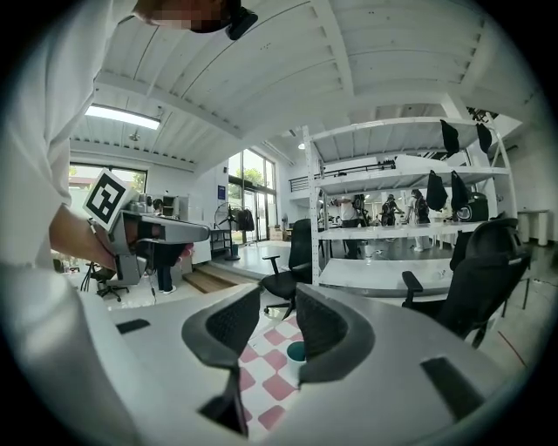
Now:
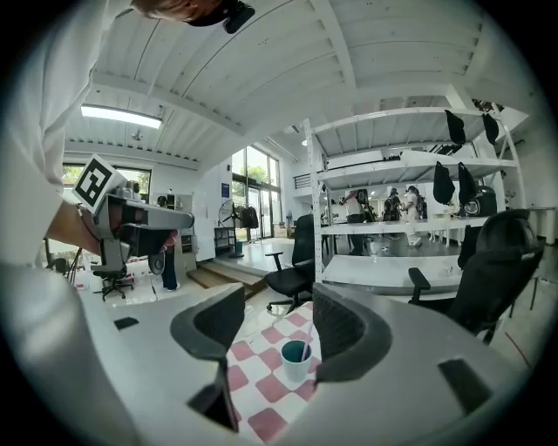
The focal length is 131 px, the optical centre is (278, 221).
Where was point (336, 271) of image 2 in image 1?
[333, 274]
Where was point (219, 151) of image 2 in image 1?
[216, 153]
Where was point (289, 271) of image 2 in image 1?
[285, 274]
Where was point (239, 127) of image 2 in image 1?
[237, 130]
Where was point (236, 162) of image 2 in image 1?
[233, 164]
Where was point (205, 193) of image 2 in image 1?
[201, 195]
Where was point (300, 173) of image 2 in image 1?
[295, 176]
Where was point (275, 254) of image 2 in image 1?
[272, 258]
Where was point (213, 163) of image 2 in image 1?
[210, 165]
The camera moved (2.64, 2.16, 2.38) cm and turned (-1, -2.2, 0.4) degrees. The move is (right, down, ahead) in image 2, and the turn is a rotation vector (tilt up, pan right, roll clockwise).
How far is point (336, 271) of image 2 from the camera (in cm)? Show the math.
Same point in image 1: (333, 274)
Lens distortion: small
Corrected for the turn = (333, 274) rotated by (1, 2.2, -0.4) degrees = (339, 272)
Parallax in x = 339 − 336 = 3 px, too small to triangulate
Estimated depth ≈ 97.4 cm
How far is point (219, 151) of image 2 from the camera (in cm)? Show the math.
Same point in image 1: (216, 153)
Lens distortion: too large to triangulate
Estimated depth ≈ 250.8 cm
